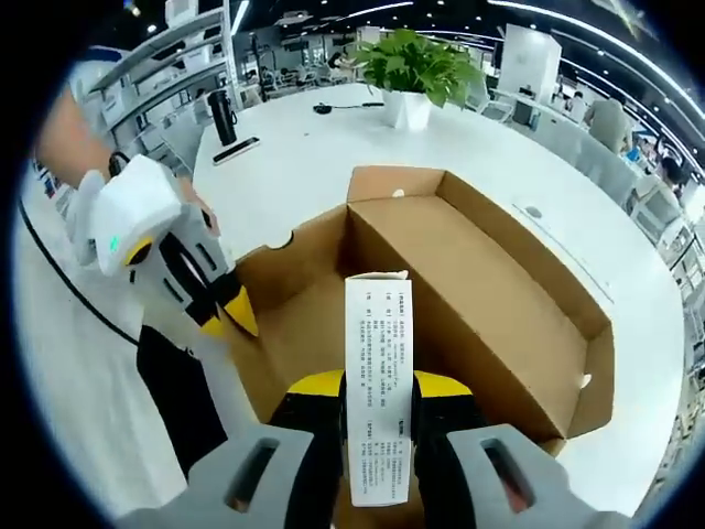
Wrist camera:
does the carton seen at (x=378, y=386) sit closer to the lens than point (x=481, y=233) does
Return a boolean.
True
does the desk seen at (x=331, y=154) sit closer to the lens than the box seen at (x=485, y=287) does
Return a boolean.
False
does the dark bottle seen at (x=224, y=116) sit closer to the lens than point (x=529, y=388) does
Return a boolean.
False
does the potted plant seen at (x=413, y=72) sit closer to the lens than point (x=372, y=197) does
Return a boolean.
False
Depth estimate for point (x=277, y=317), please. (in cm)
Approx. 24.9 cm.
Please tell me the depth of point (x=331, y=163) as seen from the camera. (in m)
Approx. 0.471 m.
